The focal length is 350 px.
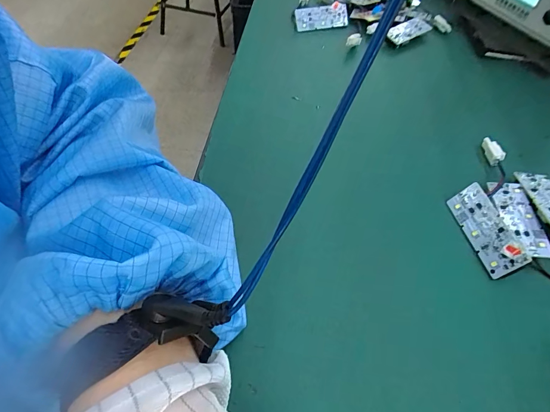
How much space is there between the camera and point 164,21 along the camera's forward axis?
2033 mm

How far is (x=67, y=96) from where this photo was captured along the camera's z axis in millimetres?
219

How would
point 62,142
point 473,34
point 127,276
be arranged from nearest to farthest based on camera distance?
point 127,276 → point 62,142 → point 473,34

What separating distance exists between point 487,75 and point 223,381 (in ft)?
1.438

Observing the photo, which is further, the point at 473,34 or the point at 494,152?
the point at 473,34

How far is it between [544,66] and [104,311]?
492 mm

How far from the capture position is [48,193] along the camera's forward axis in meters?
0.188

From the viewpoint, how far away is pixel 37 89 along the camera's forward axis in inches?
7.50

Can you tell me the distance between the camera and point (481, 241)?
23.0 centimetres

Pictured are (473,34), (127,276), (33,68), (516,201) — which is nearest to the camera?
(127,276)

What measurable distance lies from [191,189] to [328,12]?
325 millimetres

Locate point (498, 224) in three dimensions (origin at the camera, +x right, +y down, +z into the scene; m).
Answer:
(0.145, 0.012, 0.227)

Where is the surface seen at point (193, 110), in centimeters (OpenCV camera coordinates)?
(-37.2, -43.7, 159.6)

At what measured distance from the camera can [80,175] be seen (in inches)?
7.55

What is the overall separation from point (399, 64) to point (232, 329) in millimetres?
364

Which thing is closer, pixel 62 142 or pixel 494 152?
pixel 62 142

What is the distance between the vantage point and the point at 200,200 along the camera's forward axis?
0.656 ft

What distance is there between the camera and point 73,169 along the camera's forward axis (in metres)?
0.191

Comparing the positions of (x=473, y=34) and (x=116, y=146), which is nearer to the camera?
(x=116, y=146)

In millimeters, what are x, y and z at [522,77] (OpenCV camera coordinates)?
(283, -147, 398)

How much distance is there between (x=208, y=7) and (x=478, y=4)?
2051mm

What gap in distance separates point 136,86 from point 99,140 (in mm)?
108

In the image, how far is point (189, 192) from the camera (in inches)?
8.07
